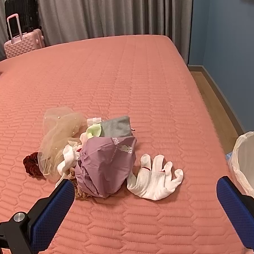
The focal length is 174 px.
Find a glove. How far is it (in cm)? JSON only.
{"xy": [156, 181], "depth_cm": 34.7}
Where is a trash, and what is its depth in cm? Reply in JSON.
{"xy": [97, 156], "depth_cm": 29.1}
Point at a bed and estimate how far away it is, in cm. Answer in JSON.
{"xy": [114, 79], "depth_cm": 70.7}
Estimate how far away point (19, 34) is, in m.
1.361
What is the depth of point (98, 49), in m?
1.051
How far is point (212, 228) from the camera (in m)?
0.280
